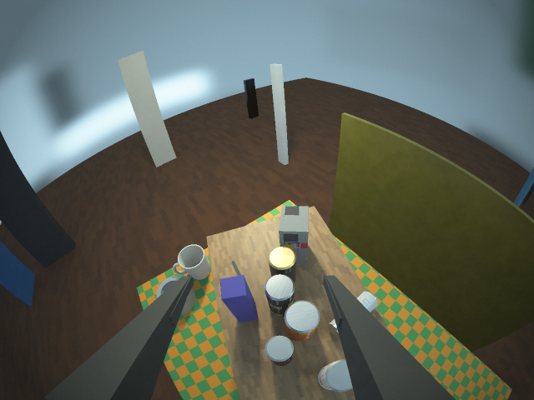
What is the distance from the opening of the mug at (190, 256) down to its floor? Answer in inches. 3.1 in
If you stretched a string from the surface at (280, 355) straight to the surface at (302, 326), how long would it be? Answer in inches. 3.1 in
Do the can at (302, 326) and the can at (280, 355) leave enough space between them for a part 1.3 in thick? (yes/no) No
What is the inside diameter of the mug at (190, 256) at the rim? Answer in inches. 3.0 in
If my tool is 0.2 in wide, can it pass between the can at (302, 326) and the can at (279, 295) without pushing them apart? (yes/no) Yes
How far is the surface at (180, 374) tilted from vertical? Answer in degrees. 90 degrees
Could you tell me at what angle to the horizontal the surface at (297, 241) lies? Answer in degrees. 90 degrees
